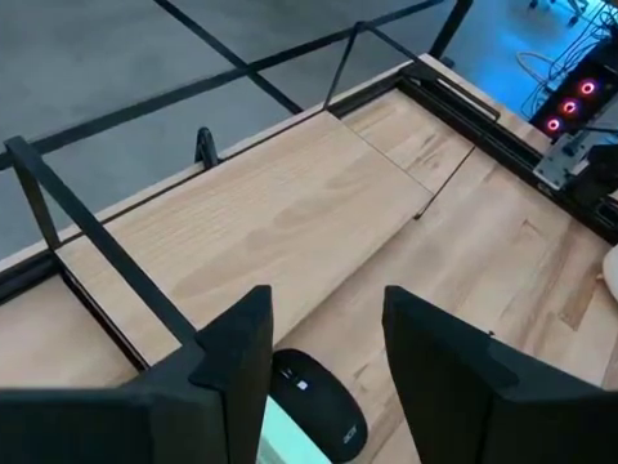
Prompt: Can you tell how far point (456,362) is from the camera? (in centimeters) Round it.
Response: I'd say 7 centimeters.

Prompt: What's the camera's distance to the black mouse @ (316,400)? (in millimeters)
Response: About 383 millimeters.

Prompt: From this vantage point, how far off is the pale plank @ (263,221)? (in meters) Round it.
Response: It's about 0.48 meters away.

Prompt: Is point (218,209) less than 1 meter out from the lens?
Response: yes

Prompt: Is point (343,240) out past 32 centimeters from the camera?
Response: yes

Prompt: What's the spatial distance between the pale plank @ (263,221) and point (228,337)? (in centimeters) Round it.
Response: It's about 41 centimeters.

